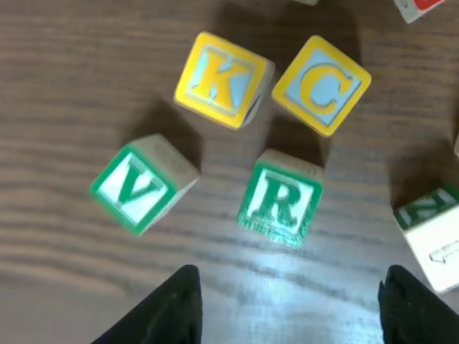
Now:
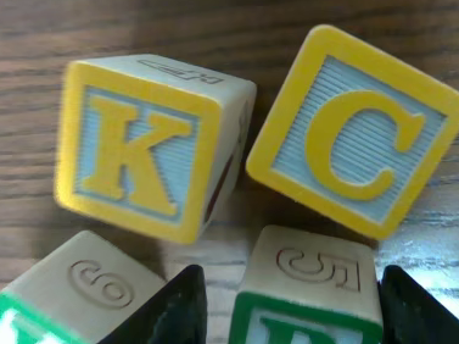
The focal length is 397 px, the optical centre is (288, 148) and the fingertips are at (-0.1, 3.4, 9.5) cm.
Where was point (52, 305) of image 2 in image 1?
[151, 157]
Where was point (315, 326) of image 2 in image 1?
[292, 182]
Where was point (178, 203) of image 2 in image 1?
[235, 106]
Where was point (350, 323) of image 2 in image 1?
[308, 182]
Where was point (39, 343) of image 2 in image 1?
[141, 174]
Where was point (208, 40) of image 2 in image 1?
[253, 39]
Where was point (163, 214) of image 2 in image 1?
[228, 110]
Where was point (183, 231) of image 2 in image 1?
[236, 120]
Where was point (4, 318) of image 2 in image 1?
[125, 158]
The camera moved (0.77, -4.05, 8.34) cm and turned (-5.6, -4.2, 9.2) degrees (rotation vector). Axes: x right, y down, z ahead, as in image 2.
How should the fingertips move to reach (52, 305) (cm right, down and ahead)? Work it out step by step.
In image 1: (151, 157)
Lens distortion: small
With the camera's turn undone = (151, 157) rotated by (5.6, 4.2, -9.2) degrees = (183, 138)
Disparity in y = 138 - 305 = -167 px
Pixels from centre = 138 - 148 = -10 px
Depth = (focal length * move down - pixels from centre * move ahead) / disparity = (397 * (-4.05) - (-10) * 8.34) / (-167) = (-1607.85 - (-83.4)) / (-167) = -1524.45 / (-167) = 9.1 cm
Right of the camera = (x - centre x) * depth / focal length = (52 - 288) * 9.1 / 397 = -5.4 cm
Down from the camera = (y - centre y) * depth / focal length = (305 - 148) * 9.1 / 397 = 3.6 cm
Offset = (right, down, depth) - fingertips = (-5.4, 3.6, 9.1) - (-0.1, 3.4, 9.5) = (-5.3, 0.2, -0.4) cm
Would the fingertips close on that exact spot? no
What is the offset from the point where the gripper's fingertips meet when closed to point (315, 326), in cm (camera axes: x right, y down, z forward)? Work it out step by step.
In image 1: (292, 182)
Lens distortion: small
With the camera's turn undone = (292, 182) rotated by (5.6, 4.2, -9.2) degrees = (323, 140)
Disparity in y = 140 - 326 = -186 px
Pixels from centre = 140 - 148 = -8 px
Depth = (focal length * move down - pixels from centre * move ahead) / disparity = (397 * (-4.05) - (-8) * 8.34) / (-186) = (-1607.85 - (-66.72)) / (-186) = -1541.13 / (-186) = 8.3 cm
Right of the camera = (x - centre x) * depth / focal length = (315 - 288) * 8.3 / 397 = 0.6 cm
Down from the camera = (y - centre y) * depth / focal length = (326 - 148) * 8.3 / 397 = 3.7 cm
Offset = (right, down, depth) - fingertips = (0.6, 3.7, 8.3) - (-0.1, 3.4, 9.5) = (0.7, 0.3, -1.2) cm
Would the fingertips close on that exact spot? yes
